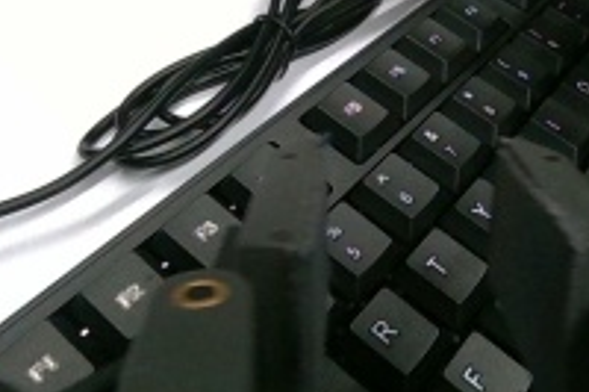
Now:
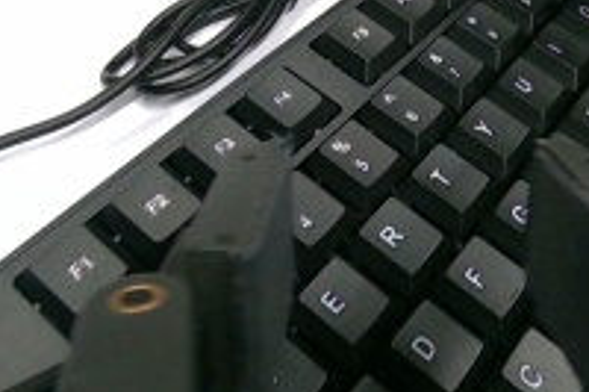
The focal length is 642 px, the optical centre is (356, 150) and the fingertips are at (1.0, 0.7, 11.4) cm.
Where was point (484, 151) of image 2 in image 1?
[481, 235]
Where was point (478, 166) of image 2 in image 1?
[476, 252]
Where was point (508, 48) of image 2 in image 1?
[505, 124]
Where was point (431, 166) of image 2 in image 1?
[427, 253]
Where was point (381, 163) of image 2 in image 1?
[373, 250]
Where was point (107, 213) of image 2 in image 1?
[76, 303]
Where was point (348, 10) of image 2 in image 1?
[340, 83]
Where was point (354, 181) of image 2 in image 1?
[345, 270]
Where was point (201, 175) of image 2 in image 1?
[180, 259]
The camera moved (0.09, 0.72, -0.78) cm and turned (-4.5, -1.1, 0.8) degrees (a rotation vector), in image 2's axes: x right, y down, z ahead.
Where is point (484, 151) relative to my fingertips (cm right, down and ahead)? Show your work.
Same point in image 1: (481, 235)
Lens distortion: small
Without the rotation = (481, 235) rotated by (4.5, 1.1, -0.8) degrees = (494, 183)
Shift in y = 183 - 151 = 32 px
Pixels from centre = 183 - 150 = 33 px
Depth = (focal length * move down - pixels from centre * move ahead) / shift = (642 * 0.72 - 33 * (-0.78)) / 32 = (462.24 - (-25.74)) / 32 = 487.98 / 32 = 15.2 cm
Right of the camera = (x - centre x) * depth / focal length = (484 - 356) * 15.2 / 642 = 3.0 cm
Down from the camera = (y - centre y) * depth / focal length = (151 - 150) * 15.2 / 642 = 0.0 cm
From the fingertips = (right, down, depth) - fingertips = (3.0, 0.0, 15.2) - (1.0, 0.7, 11.4) = (2.0, -0.7, 3.8) cm
Between the fingers? no
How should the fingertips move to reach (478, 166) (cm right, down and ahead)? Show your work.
Same point in image 1: (476, 252)
Lens distortion: small
Without the rotation = (476, 252) rotated by (4.5, 1.1, -0.8) degrees = (489, 199)
Shift in y = 199 - 166 = 33 px
Pixels from centre = 199 - 150 = 49 px
Depth = (focal length * move down - pixels from centre * move ahead) / shift = (642 * 0.72 - 49 * (-0.78)) / 33 = (462.24 - (-38.22)) / 33 = 500.46 / 33 = 15.2 cm
Right of the camera = (x - centre x) * depth / focal length = (478 - 356) * 15.2 / 642 = 2.9 cm
Down from the camera = (y - centre y) * depth / focal length = (166 - 150) * 15.2 / 642 = 0.4 cm
From the fingertips = (right, down, depth) - fingertips = (2.9, 0.4, 15.2) - (1.0, 0.7, 11.4) = (1.9, -0.3, 3.8) cm
Between the fingers? no
